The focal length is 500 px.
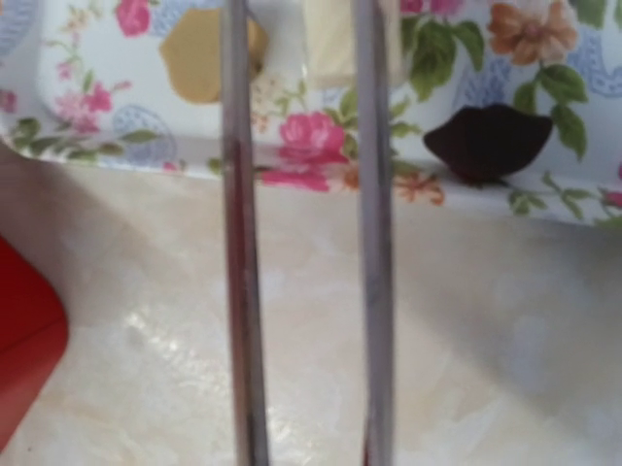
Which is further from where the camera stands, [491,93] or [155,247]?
[155,247]

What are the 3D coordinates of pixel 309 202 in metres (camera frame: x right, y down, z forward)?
(0.001, -0.009, 0.144)

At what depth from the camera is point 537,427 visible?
0.478ft

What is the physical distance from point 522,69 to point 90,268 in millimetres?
146

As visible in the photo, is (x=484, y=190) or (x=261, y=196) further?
(x=261, y=196)

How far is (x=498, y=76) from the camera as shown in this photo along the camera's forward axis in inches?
5.00

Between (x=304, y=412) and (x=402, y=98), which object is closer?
(x=402, y=98)

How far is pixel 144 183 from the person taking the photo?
14.9 centimetres

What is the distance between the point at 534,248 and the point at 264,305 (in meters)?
0.082

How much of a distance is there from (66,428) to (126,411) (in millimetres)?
30

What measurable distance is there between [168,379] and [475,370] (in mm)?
100

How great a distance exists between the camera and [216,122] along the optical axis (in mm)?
140

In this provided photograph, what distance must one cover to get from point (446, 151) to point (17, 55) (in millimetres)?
132

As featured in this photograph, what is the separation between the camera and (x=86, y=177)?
0.152m

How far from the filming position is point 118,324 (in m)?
0.159

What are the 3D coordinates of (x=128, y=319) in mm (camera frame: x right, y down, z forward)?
(-59, 29, 158)

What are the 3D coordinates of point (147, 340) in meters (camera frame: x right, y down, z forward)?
(-0.053, 0.035, 0.158)

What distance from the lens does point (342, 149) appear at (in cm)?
13.6

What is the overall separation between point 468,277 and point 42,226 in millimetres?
139

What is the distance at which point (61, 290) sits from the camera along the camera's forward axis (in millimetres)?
160

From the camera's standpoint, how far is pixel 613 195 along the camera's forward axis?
125 millimetres
